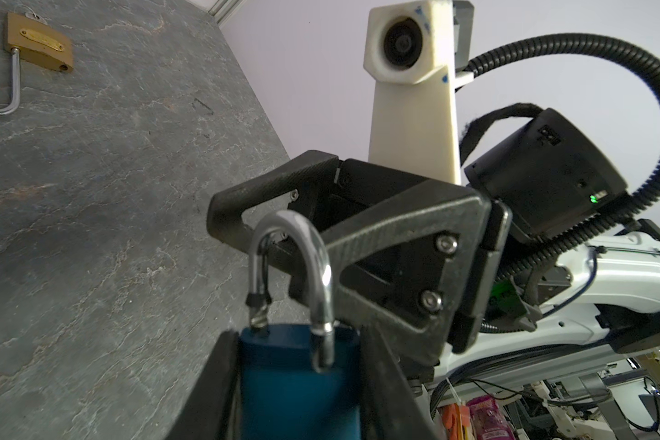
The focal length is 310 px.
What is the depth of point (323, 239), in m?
0.091
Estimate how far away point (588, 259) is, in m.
0.263
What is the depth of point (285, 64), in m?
0.779
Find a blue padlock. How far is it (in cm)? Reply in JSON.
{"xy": [301, 389], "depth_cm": 8.4}
